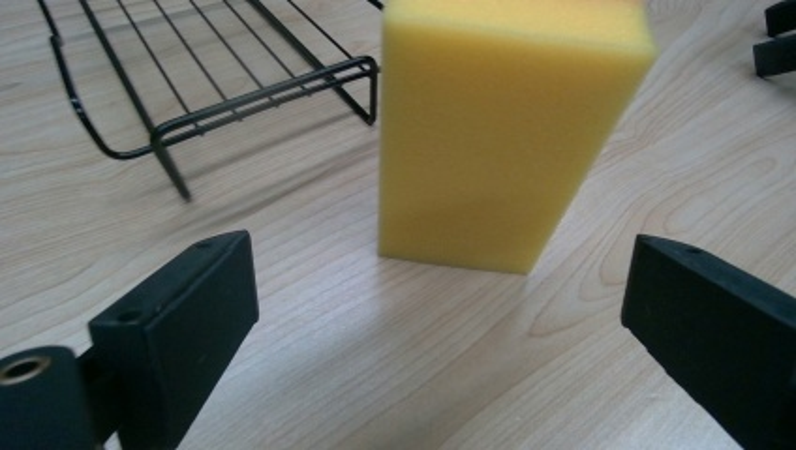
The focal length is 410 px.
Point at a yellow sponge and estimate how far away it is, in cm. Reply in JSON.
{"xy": [515, 72], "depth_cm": 10.7}
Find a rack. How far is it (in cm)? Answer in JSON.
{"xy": [250, 17], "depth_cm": 29.9}
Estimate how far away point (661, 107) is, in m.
0.268
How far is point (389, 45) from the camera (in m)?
0.105
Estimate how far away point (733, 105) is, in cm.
27.4
